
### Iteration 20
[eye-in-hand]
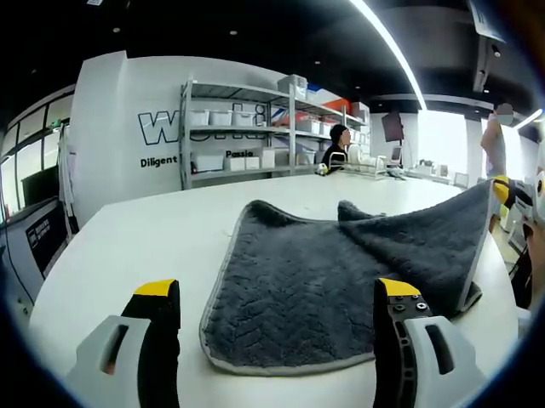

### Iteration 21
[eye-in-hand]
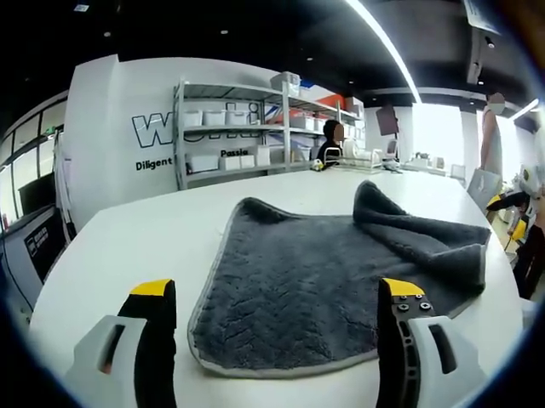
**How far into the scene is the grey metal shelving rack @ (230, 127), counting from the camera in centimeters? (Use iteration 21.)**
Depth: 212 cm.

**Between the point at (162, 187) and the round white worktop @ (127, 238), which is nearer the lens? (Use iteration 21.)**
The round white worktop @ (127, 238), I think.

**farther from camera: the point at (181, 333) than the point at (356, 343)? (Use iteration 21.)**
yes

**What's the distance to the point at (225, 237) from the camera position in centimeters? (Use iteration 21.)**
Maybe 28 cm.

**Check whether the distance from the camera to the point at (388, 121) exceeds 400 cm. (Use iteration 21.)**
no

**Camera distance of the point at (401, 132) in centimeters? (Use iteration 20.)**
Around 160 cm.

